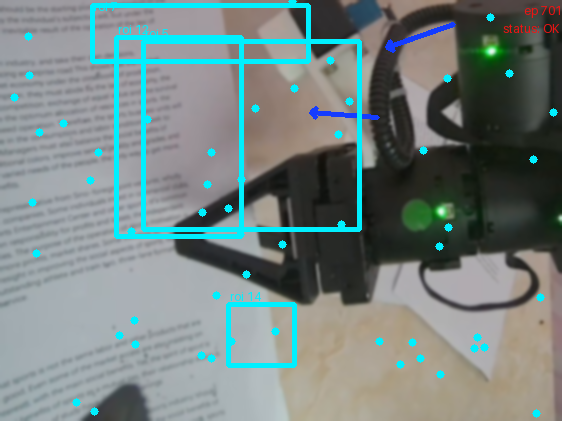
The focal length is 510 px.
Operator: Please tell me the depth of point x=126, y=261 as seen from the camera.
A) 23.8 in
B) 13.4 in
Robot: B
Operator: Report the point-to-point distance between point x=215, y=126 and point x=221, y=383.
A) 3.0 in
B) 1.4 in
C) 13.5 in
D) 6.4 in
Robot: D
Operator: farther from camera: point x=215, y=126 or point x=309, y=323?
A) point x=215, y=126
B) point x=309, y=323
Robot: B
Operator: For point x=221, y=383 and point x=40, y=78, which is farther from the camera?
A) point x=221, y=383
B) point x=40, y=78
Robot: A
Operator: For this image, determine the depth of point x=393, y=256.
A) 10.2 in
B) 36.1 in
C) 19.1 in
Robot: A
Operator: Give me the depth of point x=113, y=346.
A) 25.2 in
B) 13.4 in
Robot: B
